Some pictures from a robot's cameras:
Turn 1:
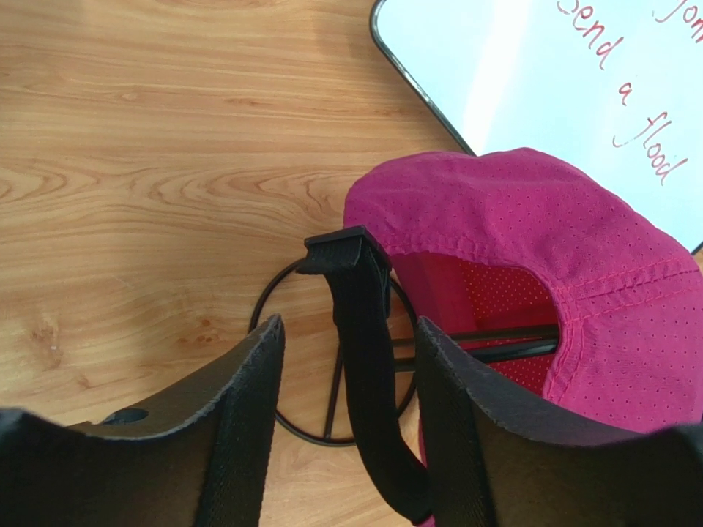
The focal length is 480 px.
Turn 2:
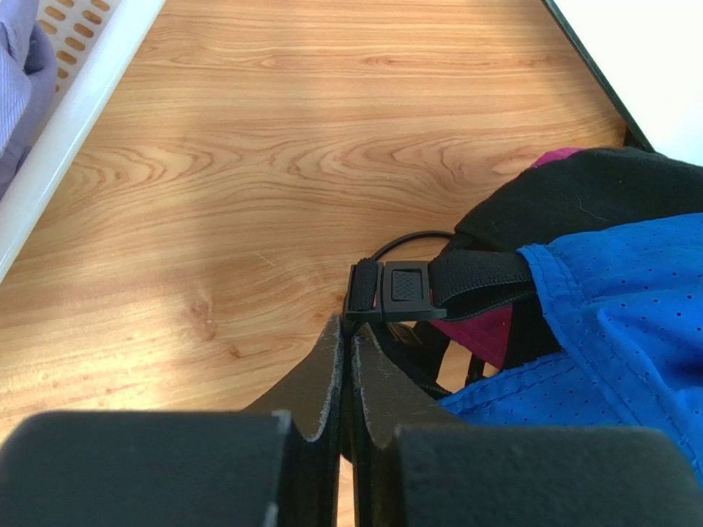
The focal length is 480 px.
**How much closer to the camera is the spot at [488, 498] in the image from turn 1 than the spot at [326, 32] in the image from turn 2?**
10.2 in.

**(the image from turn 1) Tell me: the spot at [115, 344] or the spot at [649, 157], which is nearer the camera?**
The spot at [115, 344].

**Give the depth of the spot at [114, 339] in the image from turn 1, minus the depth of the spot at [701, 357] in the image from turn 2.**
6.7 in.

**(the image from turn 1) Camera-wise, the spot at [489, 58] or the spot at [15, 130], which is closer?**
The spot at [15, 130].

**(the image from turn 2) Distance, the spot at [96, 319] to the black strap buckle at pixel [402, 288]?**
8.5 in.

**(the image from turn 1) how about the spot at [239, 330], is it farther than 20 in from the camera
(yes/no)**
No.

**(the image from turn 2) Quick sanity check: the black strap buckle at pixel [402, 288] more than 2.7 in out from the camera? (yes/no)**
Yes.

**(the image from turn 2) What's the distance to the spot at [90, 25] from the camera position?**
10.9 in.

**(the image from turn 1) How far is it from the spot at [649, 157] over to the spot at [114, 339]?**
19.5 in.

